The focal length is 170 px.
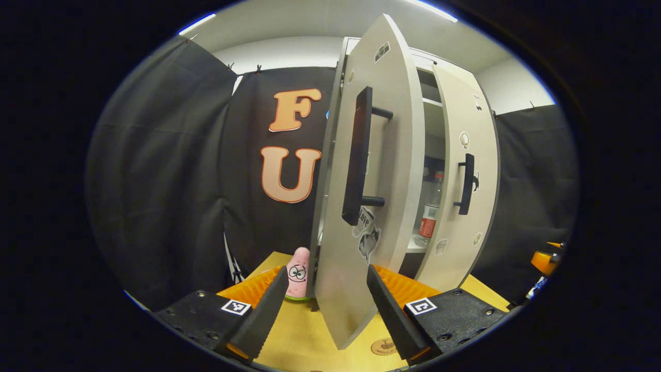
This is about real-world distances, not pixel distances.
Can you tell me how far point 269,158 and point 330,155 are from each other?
57.1 centimetres

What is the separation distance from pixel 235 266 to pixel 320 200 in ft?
3.19

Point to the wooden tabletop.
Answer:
(304, 336)

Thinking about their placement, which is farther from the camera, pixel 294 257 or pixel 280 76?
pixel 280 76

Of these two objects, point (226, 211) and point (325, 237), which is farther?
point (226, 211)

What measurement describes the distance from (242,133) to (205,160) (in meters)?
0.29

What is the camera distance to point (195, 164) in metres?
0.62

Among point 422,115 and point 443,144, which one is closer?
point 422,115

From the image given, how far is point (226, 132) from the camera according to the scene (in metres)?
0.79

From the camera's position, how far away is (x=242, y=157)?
0.83 m

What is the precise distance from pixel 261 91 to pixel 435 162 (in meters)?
1.10

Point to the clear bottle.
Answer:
(431, 212)

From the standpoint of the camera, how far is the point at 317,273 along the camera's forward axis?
378 mm

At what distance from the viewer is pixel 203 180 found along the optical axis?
2.220 feet

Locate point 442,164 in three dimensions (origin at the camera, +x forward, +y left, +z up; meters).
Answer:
(0.607, -0.499, 0.120)

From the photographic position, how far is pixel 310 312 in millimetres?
405

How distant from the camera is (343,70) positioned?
355mm

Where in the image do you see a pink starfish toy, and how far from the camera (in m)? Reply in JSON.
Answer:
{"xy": [298, 273], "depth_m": 0.464}

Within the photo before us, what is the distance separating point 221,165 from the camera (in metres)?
0.79

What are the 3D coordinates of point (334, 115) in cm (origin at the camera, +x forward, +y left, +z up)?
(36.4, -1.2, 20.0)
